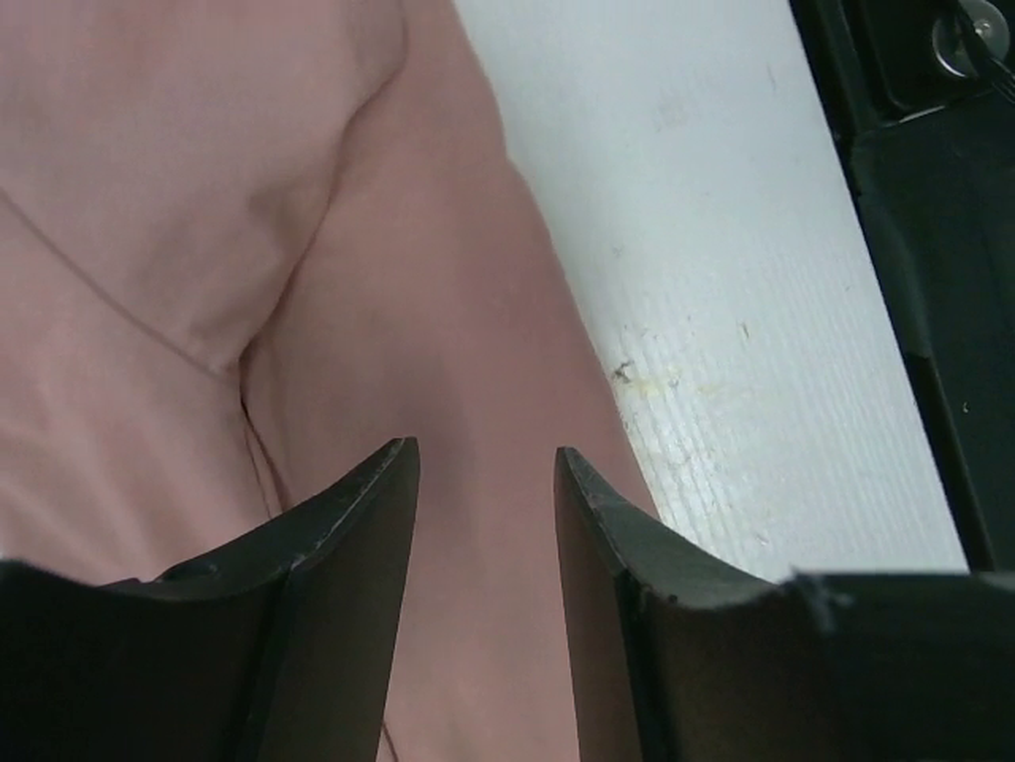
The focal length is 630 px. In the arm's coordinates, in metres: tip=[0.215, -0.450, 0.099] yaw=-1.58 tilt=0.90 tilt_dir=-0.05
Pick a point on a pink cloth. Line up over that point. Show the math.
Pink cloth: at (279, 262)
Where the gripper would land: (482, 437)
Offset right in the image ~ -0.074 m
Offset up in the image ~ 0.062 m
Image right, in the arm's axes = (cos(yaw), sin(yaw)) = (cos(-1.58), sin(-1.58)) = (-0.009, -1.000)
Image up, in the arm's axes = (-sin(yaw), cos(yaw)) = (1.000, -0.009)
Move = offset right * image right + offset up * image up = -0.074 * (-0.009, -1.000) + 0.062 * (1.000, -0.009) = (0.063, 0.073) m
Goal = tip + move = (0.215, -0.450) + (0.063, 0.073) = (0.278, -0.377) m
Distance to move = sqrt(0.063**2 + 0.073**2) = 0.096 m
Lined up before the move (within 0.02 m)? 0.096 >= 0.02, so no
